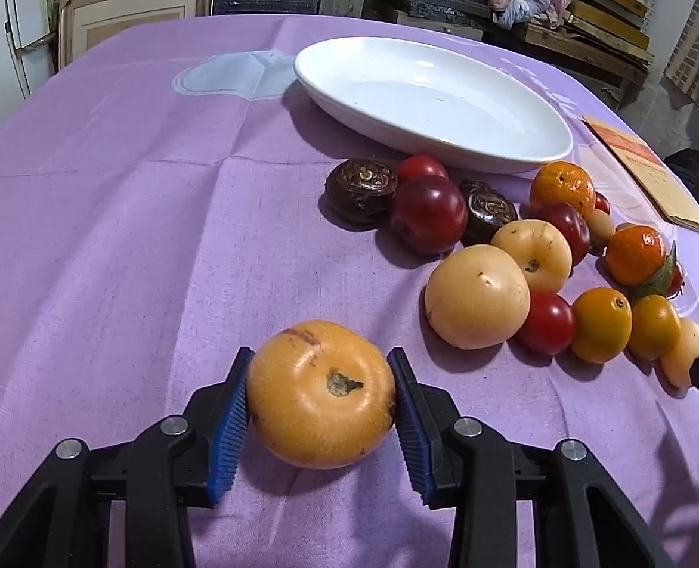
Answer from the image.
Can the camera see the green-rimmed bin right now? no
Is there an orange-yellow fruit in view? yes
